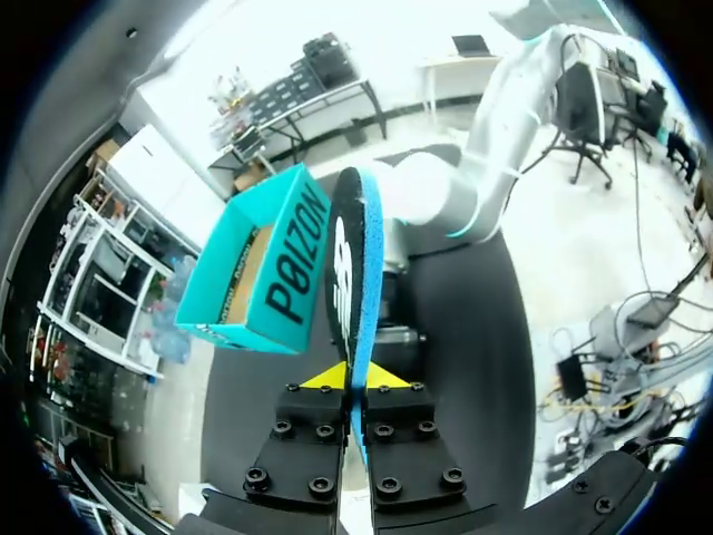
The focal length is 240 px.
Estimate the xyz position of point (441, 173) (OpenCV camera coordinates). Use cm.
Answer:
(10.6, -12.6, 26.4)

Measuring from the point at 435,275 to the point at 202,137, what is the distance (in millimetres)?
3758

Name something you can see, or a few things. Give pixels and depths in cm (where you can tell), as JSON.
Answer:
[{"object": "teal shoebox", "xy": [262, 273], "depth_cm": 35.8}, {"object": "insole", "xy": [357, 269]}]

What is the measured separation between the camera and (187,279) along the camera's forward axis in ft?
6.033

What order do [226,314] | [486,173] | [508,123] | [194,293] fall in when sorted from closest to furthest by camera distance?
1. [508,123]
2. [486,173]
3. [194,293]
4. [226,314]

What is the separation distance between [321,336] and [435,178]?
336 millimetres

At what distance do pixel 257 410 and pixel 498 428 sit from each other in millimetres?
442

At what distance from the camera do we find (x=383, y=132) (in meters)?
2.284

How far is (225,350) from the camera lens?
519 mm

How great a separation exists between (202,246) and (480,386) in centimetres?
320.3

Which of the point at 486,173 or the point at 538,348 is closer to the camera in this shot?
the point at 486,173

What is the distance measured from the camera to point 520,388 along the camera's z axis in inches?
9.95

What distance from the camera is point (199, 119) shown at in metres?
2.296

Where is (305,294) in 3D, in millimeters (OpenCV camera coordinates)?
(-102, 42, 460)

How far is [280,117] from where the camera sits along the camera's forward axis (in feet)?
6.728

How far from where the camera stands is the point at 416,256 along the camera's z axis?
1.457ft

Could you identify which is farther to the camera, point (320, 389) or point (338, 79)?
point (338, 79)

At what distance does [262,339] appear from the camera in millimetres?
355
